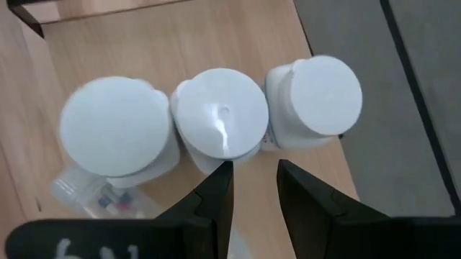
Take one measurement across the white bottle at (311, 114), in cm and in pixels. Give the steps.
Real span ≈ 4.8 cm
Edges: (311, 58), (311, 147)
Span in the image = 147 - 58 = 89 px
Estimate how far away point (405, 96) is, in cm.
149.6
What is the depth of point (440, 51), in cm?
161.2
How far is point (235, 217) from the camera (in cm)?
17.6
